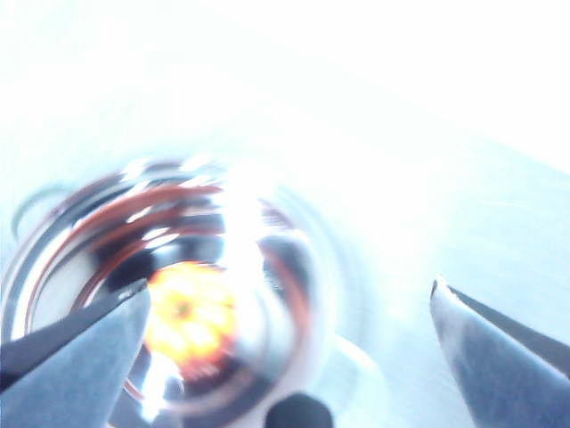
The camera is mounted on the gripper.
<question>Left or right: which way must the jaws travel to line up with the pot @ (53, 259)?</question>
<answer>Left</answer>
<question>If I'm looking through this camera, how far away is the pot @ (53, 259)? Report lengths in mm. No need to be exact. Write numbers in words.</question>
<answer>Three hundred two millimetres</answer>
